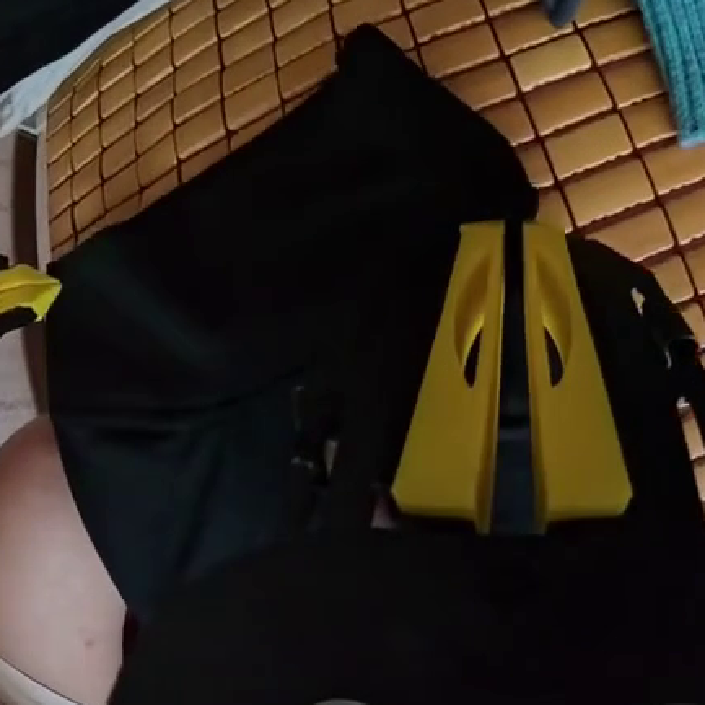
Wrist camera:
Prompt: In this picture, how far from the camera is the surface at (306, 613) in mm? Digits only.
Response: 55

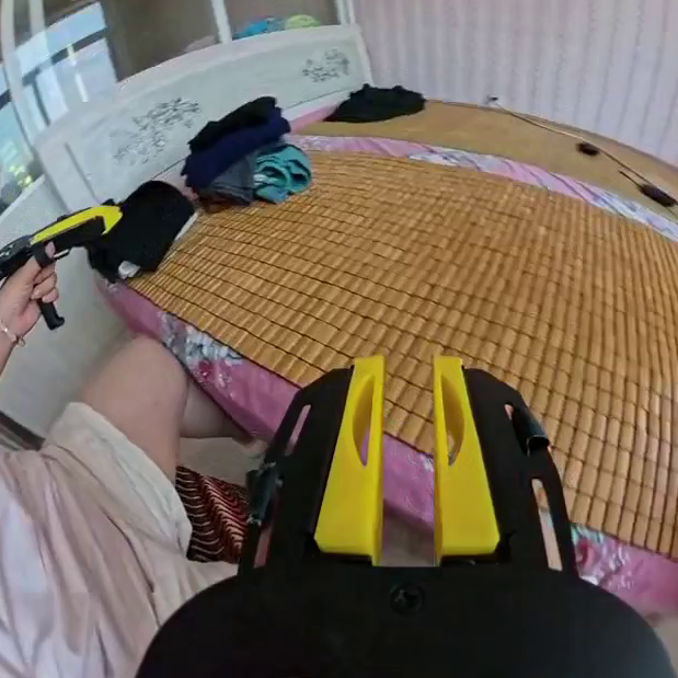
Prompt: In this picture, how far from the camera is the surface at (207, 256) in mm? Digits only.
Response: 713

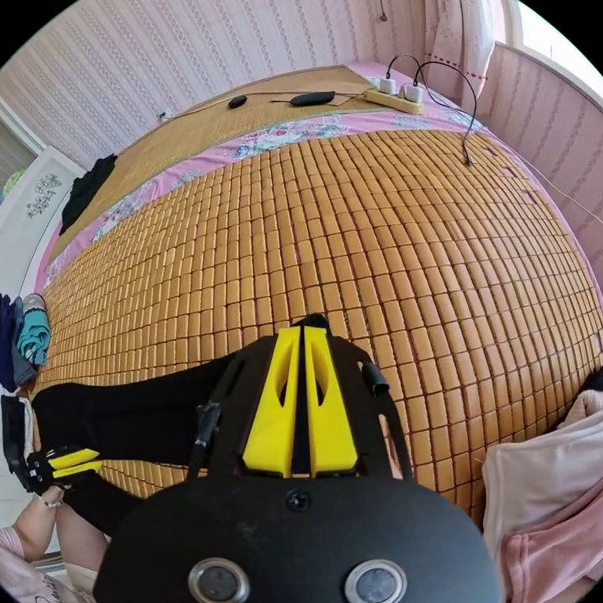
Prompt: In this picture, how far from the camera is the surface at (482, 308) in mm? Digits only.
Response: 230

